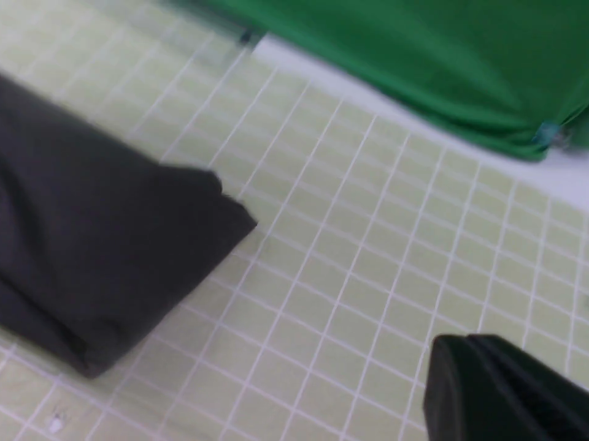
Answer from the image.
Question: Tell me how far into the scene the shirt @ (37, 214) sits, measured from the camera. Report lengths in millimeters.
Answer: 505 millimeters

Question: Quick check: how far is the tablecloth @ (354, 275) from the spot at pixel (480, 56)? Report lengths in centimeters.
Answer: 32.4 centimeters

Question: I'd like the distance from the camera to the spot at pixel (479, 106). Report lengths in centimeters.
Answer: 74.3 centimeters

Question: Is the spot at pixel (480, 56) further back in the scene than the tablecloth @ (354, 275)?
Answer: Yes

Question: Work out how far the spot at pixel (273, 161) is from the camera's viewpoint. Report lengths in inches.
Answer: 25.8 inches

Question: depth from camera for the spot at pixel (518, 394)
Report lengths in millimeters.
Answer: 92 millimeters

